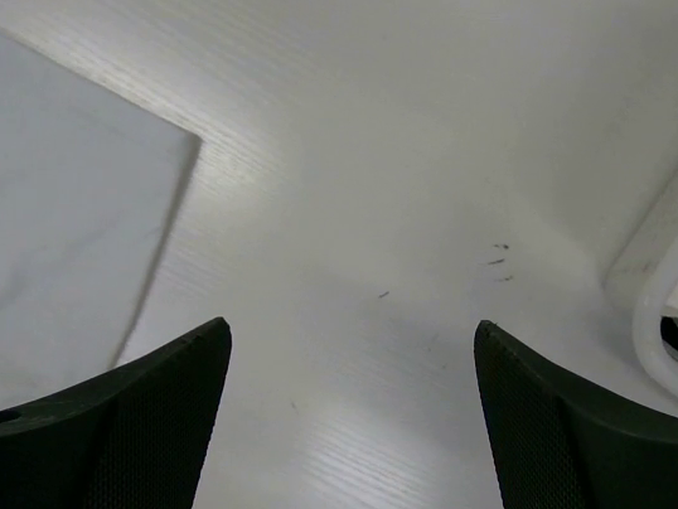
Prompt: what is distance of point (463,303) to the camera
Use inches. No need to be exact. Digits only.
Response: 13

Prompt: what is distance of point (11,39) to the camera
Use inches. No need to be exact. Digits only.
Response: 12

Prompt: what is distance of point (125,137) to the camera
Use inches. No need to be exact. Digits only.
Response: 12

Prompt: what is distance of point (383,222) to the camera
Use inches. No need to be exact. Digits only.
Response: 13

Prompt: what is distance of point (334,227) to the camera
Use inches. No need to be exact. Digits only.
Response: 13

